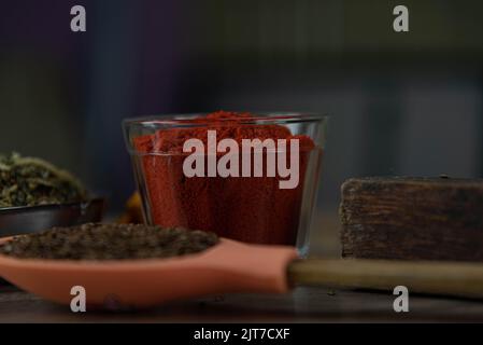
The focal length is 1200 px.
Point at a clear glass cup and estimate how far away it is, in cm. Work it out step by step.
Location: (228, 192)
Opposite edges: (131, 160), (316, 188)
Span in the image = √((316 − 131)² + (188 − 160)²) = 187 px
Actual span ≈ 7.7 cm
Depth = focal length × actual span / span in the image = 1200 × 7.7 / 187 = 49.4 cm
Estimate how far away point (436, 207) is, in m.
0.449
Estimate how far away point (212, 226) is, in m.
0.488
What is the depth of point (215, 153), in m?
0.482
